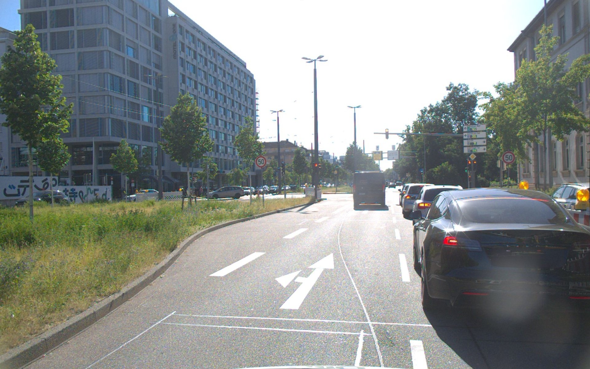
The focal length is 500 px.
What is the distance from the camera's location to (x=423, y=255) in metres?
8.54

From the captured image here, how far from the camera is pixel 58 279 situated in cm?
650

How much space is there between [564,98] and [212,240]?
617 inches

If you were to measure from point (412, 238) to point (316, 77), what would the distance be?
33.1 m

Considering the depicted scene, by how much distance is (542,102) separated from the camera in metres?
22.2

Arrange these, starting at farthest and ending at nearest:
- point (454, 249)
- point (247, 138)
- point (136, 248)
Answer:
1. point (247, 138)
2. point (136, 248)
3. point (454, 249)

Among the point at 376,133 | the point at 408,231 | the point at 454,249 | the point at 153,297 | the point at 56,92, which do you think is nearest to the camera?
the point at 454,249

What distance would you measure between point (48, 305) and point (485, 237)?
5.03m

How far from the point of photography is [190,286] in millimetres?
7497

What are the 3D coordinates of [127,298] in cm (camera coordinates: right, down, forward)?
(-224, 144, 643)

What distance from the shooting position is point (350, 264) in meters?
9.39

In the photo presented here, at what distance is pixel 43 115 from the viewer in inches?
497

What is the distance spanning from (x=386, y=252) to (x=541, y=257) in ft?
20.3

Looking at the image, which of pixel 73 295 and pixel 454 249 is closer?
pixel 454 249

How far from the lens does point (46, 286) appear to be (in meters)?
6.61

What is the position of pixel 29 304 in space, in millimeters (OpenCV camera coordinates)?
(-3188, 1381, 5863)

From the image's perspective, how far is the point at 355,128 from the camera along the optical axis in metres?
74.8

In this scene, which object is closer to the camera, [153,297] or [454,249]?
[454,249]

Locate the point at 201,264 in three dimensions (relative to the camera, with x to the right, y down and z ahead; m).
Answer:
(-1.87, 1.52, 9.48)

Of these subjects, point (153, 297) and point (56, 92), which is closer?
point (153, 297)

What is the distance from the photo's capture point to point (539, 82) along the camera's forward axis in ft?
72.9

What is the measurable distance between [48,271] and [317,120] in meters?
38.7

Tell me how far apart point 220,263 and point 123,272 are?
84.1 inches
